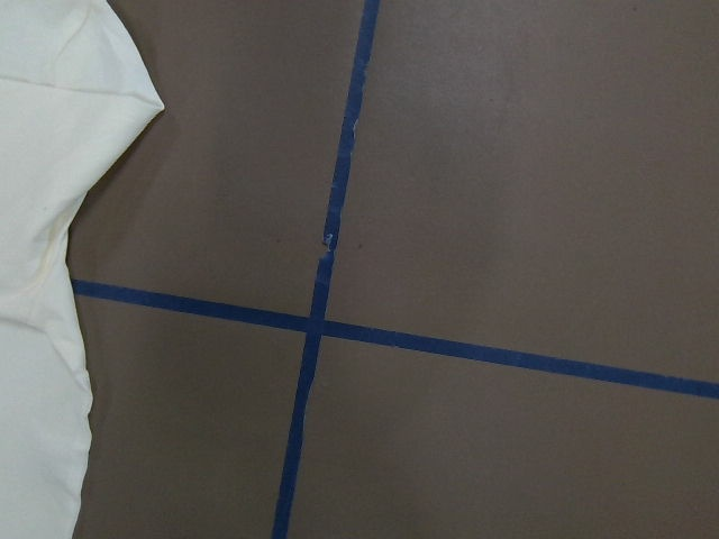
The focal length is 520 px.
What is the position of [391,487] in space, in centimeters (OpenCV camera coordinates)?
(2.0, 14.4, 34.0)

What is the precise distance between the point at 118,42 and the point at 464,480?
0.371 m

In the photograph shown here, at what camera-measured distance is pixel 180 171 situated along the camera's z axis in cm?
34.8

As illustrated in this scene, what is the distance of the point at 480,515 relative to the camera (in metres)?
0.339

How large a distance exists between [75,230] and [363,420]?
23.0 centimetres

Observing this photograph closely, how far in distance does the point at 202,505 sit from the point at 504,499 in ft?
0.649

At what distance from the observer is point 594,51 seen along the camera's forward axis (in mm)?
346

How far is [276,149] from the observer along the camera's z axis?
0.347m

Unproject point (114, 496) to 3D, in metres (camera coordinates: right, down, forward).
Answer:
(-0.162, 0.151, 0.341)

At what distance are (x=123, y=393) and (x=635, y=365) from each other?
338 millimetres

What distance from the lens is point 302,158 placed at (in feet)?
1.138

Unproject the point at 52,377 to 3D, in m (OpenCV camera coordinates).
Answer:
(-0.204, 0.073, 0.342)

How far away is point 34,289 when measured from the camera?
0.341 m

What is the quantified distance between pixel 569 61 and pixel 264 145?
0.211 m

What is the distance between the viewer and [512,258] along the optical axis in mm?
343

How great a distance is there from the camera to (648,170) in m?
0.344

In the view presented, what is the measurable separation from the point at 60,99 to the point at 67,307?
14.1 cm

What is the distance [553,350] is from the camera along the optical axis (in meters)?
0.341
